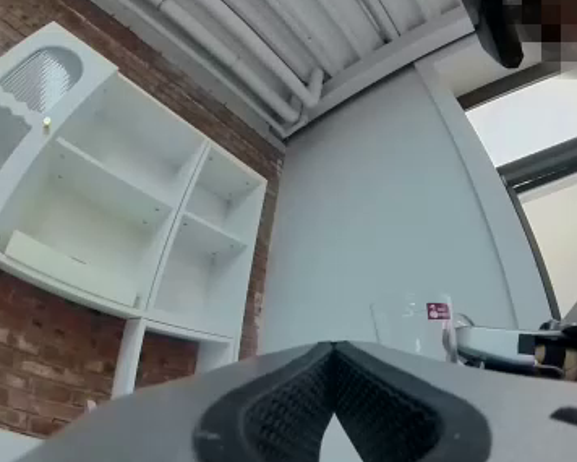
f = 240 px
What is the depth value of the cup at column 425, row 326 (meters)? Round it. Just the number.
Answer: 0.18
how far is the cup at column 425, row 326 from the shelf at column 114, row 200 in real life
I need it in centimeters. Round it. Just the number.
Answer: 88
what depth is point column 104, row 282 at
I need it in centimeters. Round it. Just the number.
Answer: 53
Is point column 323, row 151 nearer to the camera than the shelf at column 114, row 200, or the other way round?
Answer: shelf at column 114, row 200
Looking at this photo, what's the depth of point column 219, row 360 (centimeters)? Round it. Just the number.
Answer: 74
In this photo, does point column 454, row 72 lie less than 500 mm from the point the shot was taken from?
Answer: nope
